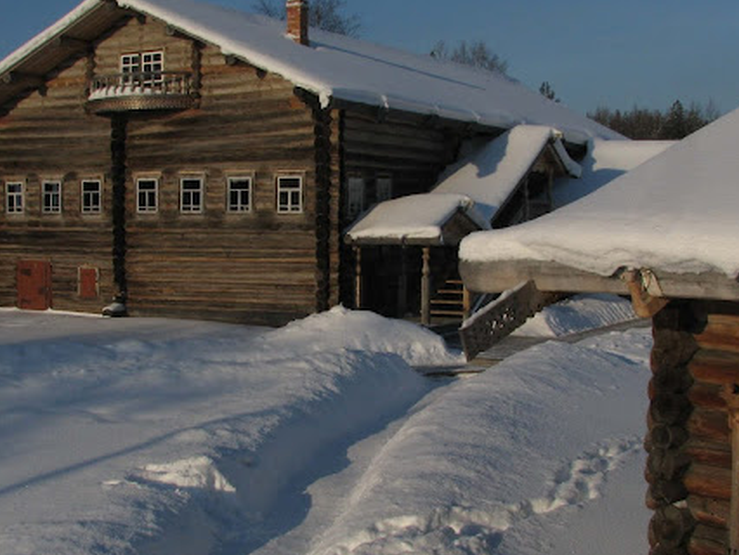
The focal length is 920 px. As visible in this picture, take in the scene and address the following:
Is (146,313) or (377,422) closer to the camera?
(377,422)

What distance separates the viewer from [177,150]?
22.2 m

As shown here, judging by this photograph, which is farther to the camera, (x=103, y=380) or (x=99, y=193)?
(x=99, y=193)

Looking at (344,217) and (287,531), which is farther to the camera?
(344,217)

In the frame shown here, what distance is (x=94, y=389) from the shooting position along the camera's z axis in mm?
12837

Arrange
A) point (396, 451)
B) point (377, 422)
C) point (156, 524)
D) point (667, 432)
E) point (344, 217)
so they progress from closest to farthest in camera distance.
point (667, 432)
point (156, 524)
point (396, 451)
point (377, 422)
point (344, 217)

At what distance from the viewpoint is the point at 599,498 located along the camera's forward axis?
8630 millimetres

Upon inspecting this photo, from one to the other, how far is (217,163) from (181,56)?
8.97ft

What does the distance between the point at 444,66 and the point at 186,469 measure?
25.1 metres

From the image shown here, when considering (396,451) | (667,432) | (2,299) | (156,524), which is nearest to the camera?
(667,432)

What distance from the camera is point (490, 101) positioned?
91.4 ft

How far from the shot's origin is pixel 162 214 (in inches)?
891

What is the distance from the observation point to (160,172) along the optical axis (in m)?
22.6

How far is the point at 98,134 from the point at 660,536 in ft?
67.1

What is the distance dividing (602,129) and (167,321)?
20205mm

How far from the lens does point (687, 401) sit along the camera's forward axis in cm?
560

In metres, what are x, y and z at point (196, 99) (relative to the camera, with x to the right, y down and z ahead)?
(-4.06, -4.17, 21.78)

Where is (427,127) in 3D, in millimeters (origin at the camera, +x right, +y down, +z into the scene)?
(1479, -3831, 23857)

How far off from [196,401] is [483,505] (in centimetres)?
535

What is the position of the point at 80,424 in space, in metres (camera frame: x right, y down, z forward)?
(-3.50, 1.77, 11.03)

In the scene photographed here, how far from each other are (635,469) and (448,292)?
45.3 ft

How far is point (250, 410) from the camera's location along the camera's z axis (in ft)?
38.0

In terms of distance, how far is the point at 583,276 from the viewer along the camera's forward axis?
16.9 feet
